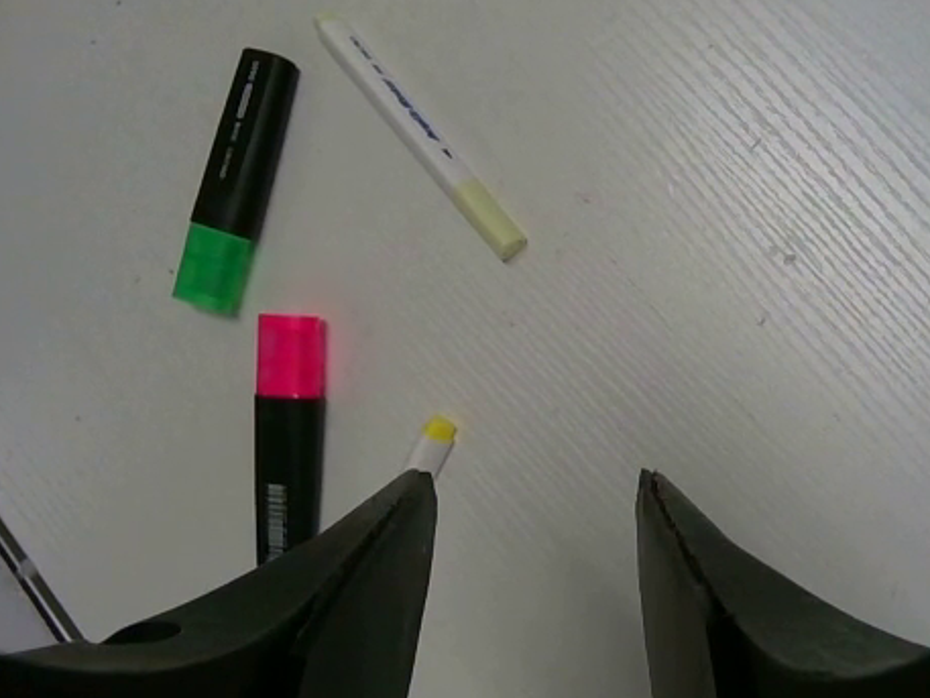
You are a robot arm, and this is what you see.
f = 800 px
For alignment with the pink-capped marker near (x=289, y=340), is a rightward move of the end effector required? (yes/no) no
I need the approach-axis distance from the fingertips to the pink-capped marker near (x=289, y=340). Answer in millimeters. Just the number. 132
